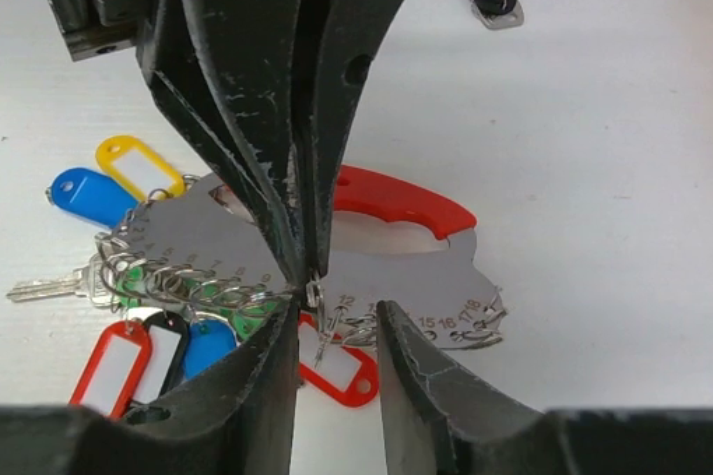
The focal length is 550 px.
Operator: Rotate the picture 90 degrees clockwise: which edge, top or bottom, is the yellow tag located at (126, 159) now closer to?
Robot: Top
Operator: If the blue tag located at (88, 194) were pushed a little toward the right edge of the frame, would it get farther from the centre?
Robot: No
